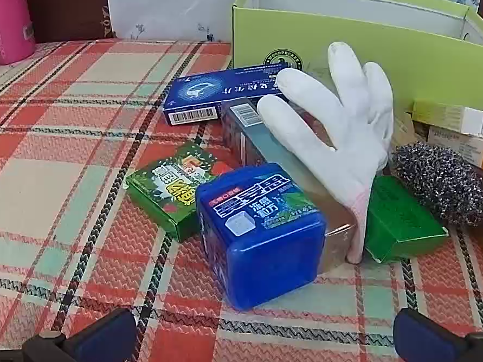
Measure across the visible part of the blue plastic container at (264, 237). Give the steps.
True size ≈ 7.3 cm
Opposite edges: (235, 170), (289, 291)
Apparent size = √((289 − 235)² + (291 − 170)²) = 133 px
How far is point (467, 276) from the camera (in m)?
0.246
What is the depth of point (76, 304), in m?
0.215
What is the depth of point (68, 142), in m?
0.317
